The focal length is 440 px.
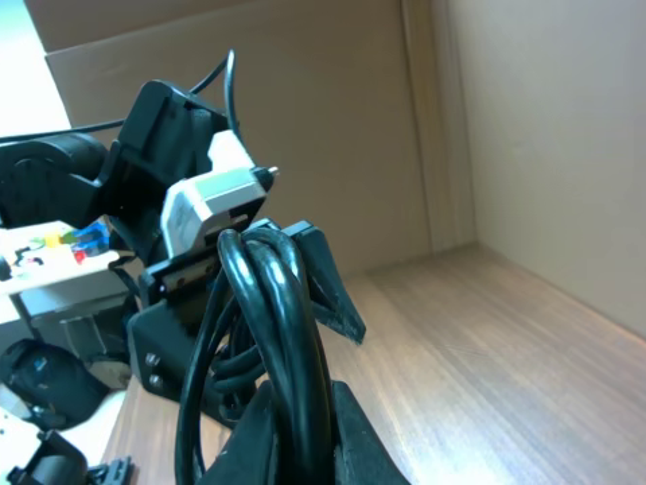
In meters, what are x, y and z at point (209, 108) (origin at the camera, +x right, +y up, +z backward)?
(-0.077, 0.091, -0.293)

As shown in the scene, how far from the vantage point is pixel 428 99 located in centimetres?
92.4

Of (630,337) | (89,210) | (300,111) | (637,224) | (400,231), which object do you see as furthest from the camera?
(400,231)

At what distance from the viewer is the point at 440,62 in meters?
0.905

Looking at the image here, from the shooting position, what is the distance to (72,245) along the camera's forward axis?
79.62 inches

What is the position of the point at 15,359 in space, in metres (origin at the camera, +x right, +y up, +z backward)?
(-1.473, -0.558, -2.023)

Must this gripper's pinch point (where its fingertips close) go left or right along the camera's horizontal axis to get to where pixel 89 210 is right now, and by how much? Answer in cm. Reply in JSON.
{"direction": "left", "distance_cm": 15.7}

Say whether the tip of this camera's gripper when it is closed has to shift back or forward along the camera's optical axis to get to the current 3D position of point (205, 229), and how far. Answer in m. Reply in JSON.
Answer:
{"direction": "forward", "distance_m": 0.133}

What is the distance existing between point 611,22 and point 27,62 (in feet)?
7.782

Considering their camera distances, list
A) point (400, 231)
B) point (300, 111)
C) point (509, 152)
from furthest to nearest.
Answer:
point (400, 231) > point (300, 111) > point (509, 152)

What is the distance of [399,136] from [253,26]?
0.369m

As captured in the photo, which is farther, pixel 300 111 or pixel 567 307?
pixel 300 111

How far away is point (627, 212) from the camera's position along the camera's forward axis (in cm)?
59.1

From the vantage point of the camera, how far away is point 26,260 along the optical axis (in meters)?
2.022

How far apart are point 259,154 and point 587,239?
613 millimetres

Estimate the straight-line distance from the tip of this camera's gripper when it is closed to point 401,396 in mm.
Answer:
566

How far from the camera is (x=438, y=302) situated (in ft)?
2.729

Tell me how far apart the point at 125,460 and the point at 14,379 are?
1.862 m

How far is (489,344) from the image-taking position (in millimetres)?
686

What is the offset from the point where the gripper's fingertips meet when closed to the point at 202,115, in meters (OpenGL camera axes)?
(-0.078, 0.120, -0.196)

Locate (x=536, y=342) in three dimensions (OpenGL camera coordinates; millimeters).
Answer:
(321, -151, -666)

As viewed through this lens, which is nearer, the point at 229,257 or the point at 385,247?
the point at 229,257

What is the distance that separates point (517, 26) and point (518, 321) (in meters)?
0.473

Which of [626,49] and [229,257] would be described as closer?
[229,257]

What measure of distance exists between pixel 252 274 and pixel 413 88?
913 millimetres

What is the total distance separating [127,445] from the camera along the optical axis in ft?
2.108

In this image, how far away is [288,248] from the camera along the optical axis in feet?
0.312
